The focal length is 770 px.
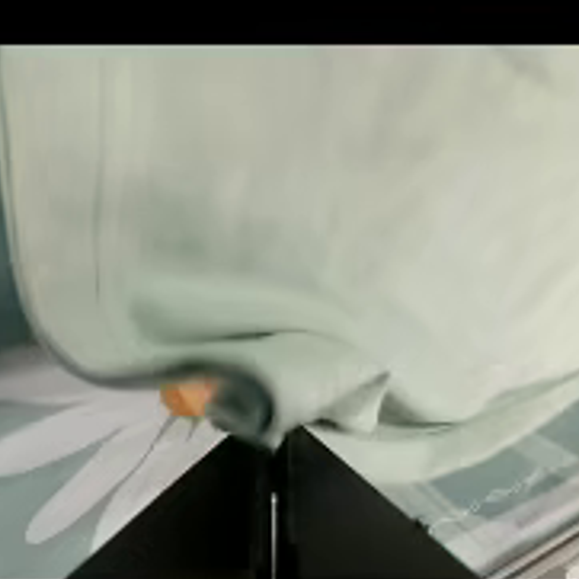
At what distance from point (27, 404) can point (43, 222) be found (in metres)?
0.04

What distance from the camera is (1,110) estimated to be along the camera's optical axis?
0.12 meters

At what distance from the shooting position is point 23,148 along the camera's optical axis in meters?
0.13

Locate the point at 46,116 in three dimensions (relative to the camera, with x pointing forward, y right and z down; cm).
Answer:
(12.8, -4.0, -2.9)

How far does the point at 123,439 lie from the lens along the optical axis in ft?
0.59

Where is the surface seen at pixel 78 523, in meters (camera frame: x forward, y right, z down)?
(0.186, -0.052, 0.058)

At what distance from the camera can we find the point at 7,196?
0.13 metres

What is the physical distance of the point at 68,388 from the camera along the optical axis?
16.2 cm

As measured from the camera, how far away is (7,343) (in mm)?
147

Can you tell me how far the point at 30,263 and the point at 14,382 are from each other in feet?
0.09

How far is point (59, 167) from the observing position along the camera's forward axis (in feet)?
0.44

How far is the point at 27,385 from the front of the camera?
0.507 feet

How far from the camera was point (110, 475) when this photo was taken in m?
0.18

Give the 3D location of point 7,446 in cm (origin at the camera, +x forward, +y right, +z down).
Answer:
(16.0, -5.9, 3.3)

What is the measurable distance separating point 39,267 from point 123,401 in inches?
1.73
